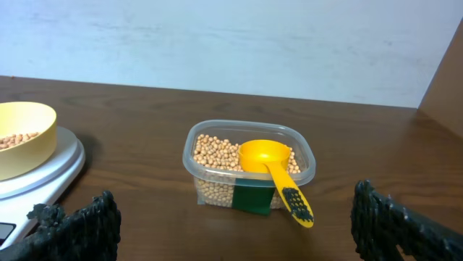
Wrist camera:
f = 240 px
<question>Whether the yellow scoop at 264,154 is to the gripper's right.</question>
<answer>Yes</answer>
<question>Please report the left/right offset of the pale yellow bowl at 26,117 from the gripper. Answer in cm.</question>
<answer>28.0 left</answer>
<question>How should I move, left or right, to get my gripper in line with the white scale at 36,188?</question>
<answer>left</answer>
<question>Determine the axial distance between the fingertips and the white scale at 36,188. Answer in cm. Digits only.</question>
<answer>14.6</answer>
<question>How far ahead of the fingertips, along the approach axis, is the pale yellow bowl at 26,117, in cm? Digits only.</question>
<answer>22.3</answer>
